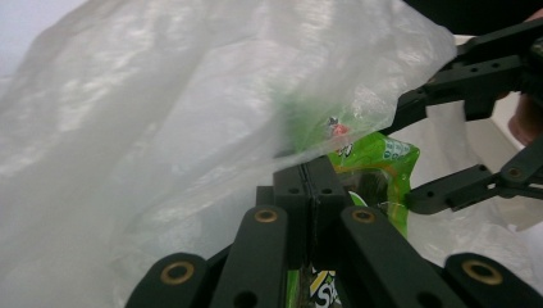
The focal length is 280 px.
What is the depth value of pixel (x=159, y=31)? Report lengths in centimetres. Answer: 22.4 centimetres or so.
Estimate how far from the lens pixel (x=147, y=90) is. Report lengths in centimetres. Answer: Roughly 19.5 centimetres from the viewpoint.
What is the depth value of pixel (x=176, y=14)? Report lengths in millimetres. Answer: 237 millimetres, roughly.
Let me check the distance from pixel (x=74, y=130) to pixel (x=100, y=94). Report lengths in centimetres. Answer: Around 3.1 centimetres, point to point.
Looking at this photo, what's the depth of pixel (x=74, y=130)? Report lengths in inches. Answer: Depth: 6.5 inches.
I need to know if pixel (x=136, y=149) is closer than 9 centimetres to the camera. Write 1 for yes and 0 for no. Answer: 0
